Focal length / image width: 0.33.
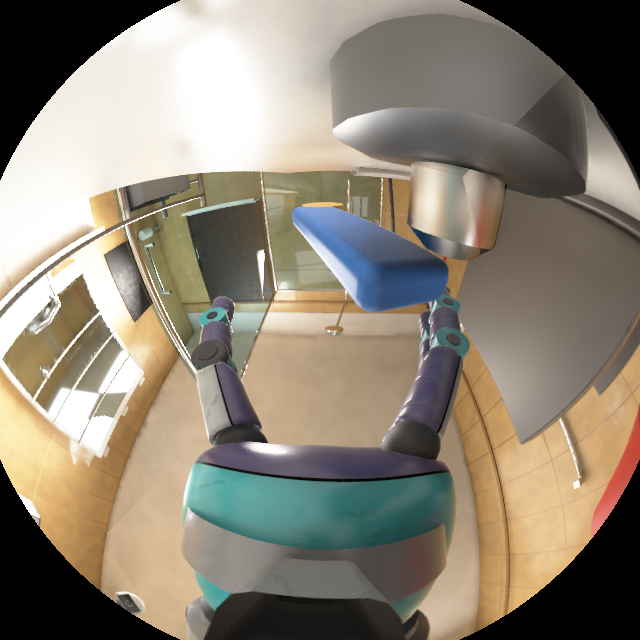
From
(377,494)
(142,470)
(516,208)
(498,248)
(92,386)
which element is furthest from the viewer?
(142,470)

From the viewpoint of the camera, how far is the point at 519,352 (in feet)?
0.365

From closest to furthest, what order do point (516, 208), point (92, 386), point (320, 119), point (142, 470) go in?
point (320, 119)
point (516, 208)
point (92, 386)
point (142, 470)

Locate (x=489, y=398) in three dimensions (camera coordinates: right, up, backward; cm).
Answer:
(130.8, -60.6, -117.2)

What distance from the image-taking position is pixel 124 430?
126.4 centimetres

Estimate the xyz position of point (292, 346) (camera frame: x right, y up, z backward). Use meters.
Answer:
(-0.335, -0.323, -2.532)

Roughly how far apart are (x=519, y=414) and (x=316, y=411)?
6.290ft

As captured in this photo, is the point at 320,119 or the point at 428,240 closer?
the point at 428,240

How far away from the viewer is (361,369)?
221.6cm

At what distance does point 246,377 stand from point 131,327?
1.413 metres

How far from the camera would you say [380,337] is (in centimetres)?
260.1

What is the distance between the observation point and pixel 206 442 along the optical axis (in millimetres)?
1530

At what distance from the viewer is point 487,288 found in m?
0.156

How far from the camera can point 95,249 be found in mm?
1017

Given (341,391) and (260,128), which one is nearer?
(260,128)

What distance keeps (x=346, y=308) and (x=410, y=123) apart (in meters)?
2.409

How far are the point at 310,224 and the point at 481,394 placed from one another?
1888 millimetres

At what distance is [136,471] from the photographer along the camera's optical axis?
3.643 ft

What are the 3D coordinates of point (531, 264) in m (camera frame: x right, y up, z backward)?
(0.157, 0.041, -0.095)

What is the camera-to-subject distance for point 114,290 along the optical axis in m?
1.323

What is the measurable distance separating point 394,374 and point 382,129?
7.667 ft

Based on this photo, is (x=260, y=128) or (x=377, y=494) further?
(x=260, y=128)

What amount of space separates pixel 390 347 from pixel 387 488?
8.483 feet
